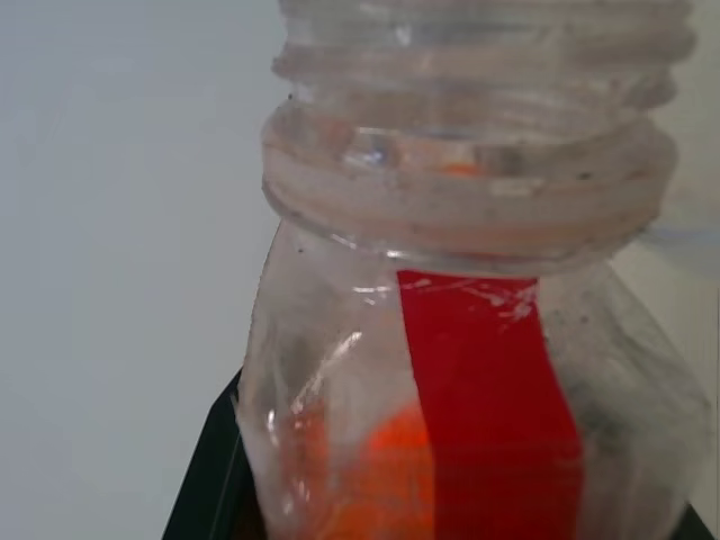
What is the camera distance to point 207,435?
0.07m

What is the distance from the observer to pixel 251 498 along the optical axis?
61 mm

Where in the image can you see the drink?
[376, 477]
